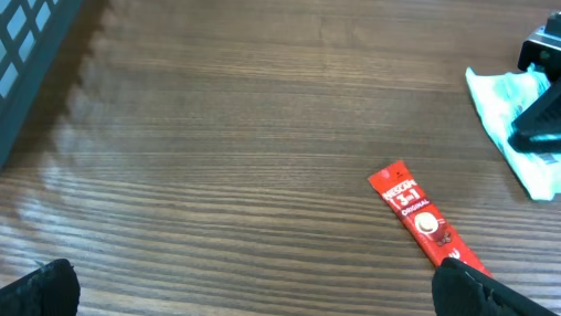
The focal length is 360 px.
Quick one: depth of point column 529, row 290? (in centimetres) Return JSON.
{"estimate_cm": 27.1}

how far point column 339, row 103 from point column 456, row 224
(in centimetres) Return JSON.
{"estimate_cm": 14.2}

Need depth of point column 456, row 224 from the camera. (in centimetres) Return JSON.
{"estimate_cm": 29.0}

Tell me the distance between the camera and point column 115, row 72. (in centimetres) Return JSON.
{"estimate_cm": 32.7}

Please estimate how far point column 154, row 39 lies from point column 115, row 72. (in centimetres) Return JSON.
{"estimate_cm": 5.6}

I'd like the distance from the camera to point column 475, row 157. (in centimetres) Return JSON.
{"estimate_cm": 32.7}

Camera-to-point column 240, row 261 range? (in centimetres) Return JSON.
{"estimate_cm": 25.3}

